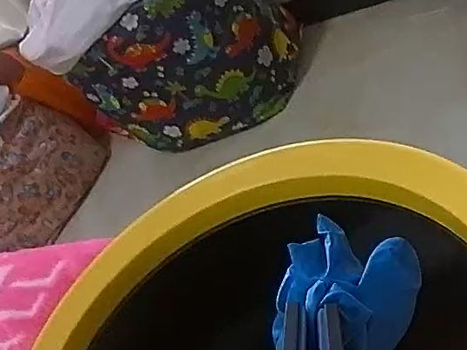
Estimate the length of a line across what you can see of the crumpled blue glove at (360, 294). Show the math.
True size ~ 3.9 cm
Edges: (282, 277), (415, 307)
Size in pixels = sqrt((415 - 282)**2 + (307 - 277)**2) = 136 px
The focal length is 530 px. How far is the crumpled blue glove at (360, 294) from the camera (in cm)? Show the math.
Depth = focal length * true size / size in pixels = 530 * 3.9 / 136 = 15.2 cm
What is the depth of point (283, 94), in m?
1.30
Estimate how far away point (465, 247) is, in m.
0.21
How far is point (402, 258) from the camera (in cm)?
15.1
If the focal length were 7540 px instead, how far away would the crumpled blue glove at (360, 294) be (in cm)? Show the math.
Depth = focal length * true size / size in pixels = 7540 * 3.9 / 136 = 216.2 cm
